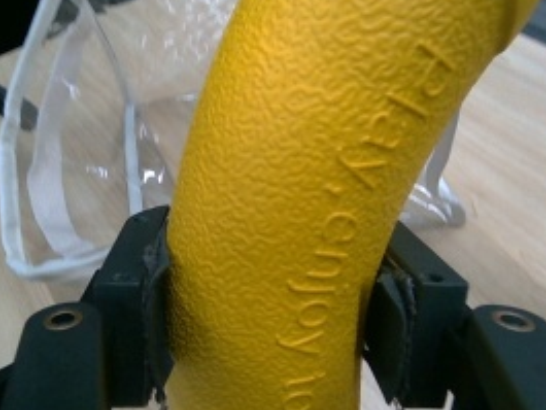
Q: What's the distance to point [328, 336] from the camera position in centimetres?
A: 7.5 centimetres
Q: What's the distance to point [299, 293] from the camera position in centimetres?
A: 7.1 centimetres
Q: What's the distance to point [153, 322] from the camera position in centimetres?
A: 7.3 centimetres
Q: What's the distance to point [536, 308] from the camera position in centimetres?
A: 31.2 centimetres
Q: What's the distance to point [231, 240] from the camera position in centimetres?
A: 7.0 centimetres
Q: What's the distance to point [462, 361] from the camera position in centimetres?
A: 7.3 centimetres
